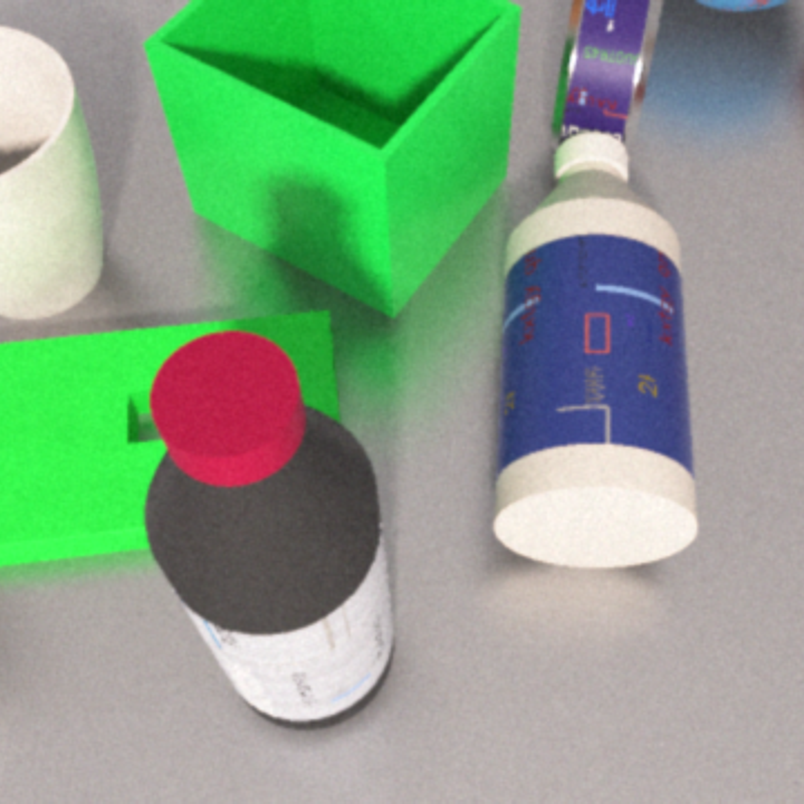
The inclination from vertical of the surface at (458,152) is 0 degrees.
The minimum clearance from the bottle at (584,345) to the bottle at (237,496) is 4.1 cm.
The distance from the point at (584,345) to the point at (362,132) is 18.8 cm.
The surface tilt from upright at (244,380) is 90 degrees.
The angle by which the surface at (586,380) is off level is 12 degrees.
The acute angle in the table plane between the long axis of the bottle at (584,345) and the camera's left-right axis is 85 degrees.
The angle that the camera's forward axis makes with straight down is 30 degrees.
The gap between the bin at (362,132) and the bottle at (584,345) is 2.5 cm.
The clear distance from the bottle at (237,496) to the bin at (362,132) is 11.2 cm.
